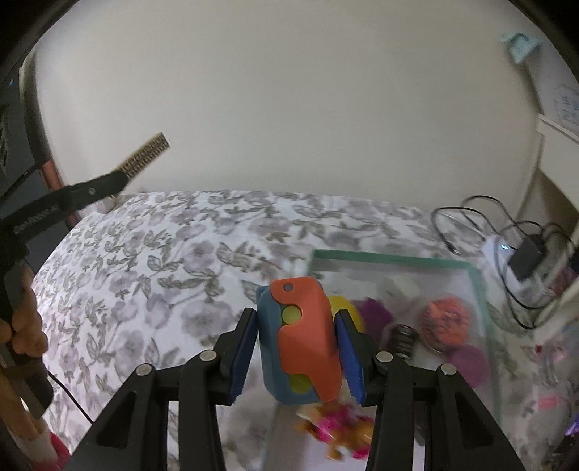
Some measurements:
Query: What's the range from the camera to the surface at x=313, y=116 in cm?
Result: about 36.3cm
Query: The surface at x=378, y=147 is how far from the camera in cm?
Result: about 36.7cm
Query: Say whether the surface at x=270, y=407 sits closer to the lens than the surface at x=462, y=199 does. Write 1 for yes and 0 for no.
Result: 1
